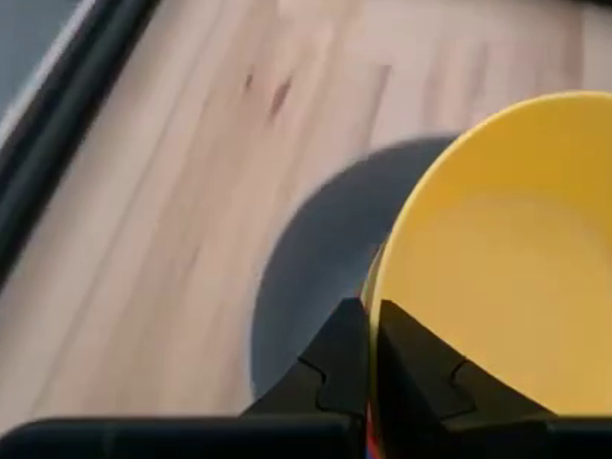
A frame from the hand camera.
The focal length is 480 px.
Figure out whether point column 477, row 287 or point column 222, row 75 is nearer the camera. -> Point column 477, row 287
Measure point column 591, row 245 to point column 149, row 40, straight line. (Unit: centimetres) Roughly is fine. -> 25cm
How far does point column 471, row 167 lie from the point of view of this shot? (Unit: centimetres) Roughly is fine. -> 13cm
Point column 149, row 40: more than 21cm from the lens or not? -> Yep
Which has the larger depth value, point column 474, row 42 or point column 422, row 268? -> Point column 474, row 42
